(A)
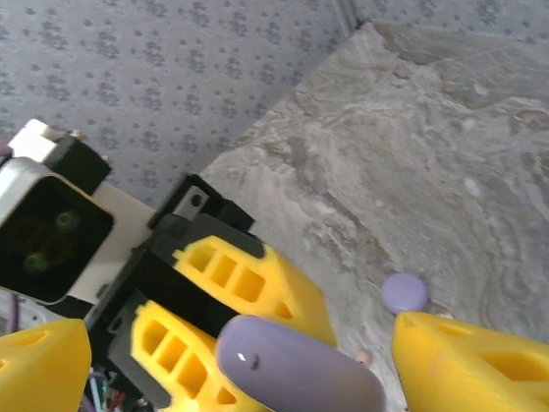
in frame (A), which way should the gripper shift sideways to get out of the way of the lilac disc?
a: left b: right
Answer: a
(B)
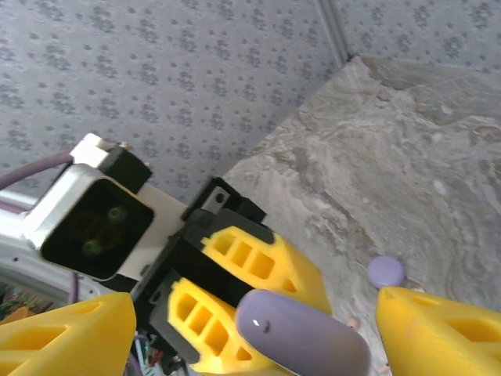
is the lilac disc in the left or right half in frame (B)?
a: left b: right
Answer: b
